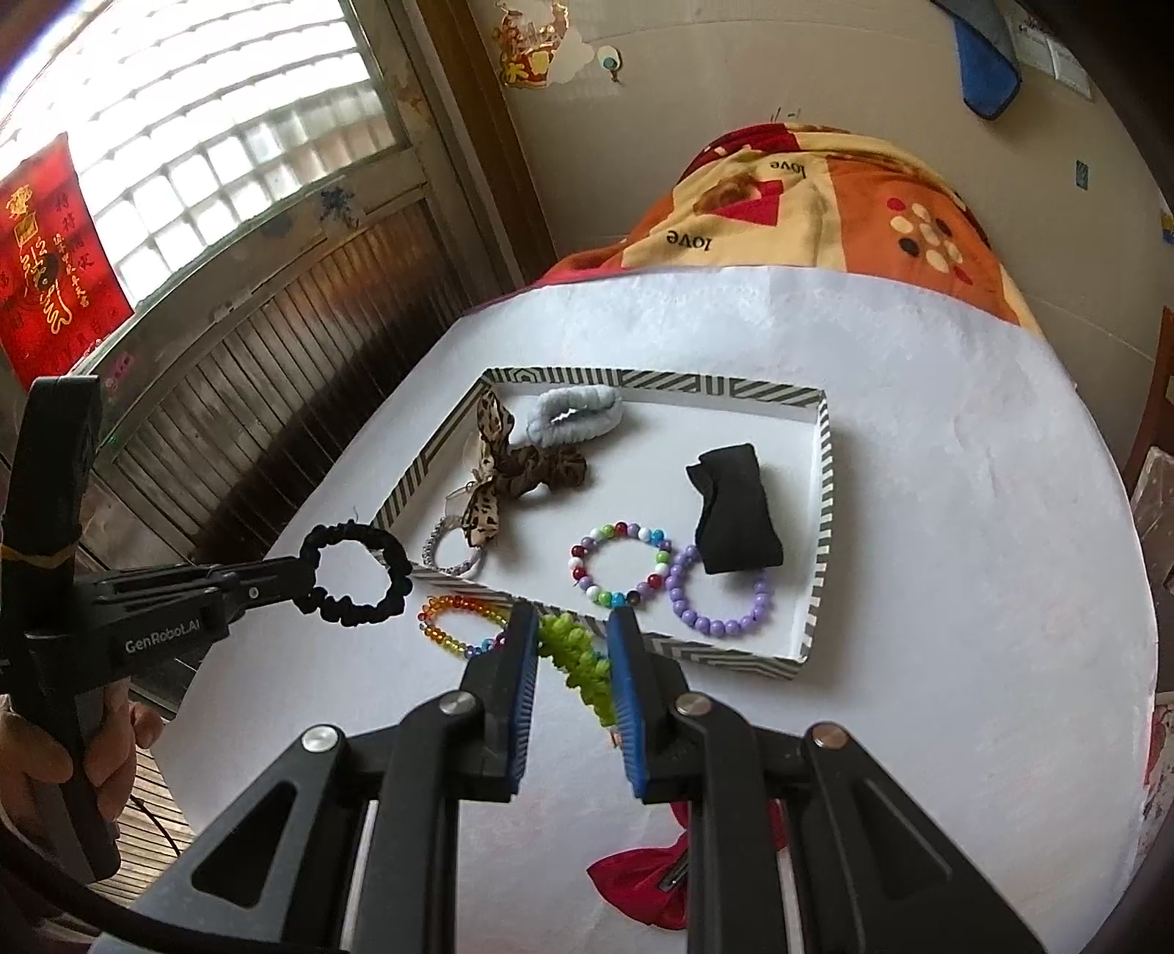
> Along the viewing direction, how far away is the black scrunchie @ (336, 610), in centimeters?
20.4cm
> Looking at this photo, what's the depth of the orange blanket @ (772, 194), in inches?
17.6in
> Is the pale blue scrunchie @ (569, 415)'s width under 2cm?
No
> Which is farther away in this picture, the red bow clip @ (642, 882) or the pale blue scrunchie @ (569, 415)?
The pale blue scrunchie
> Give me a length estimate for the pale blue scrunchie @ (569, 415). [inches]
3.2in
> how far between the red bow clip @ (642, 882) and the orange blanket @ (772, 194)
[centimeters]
70.0cm
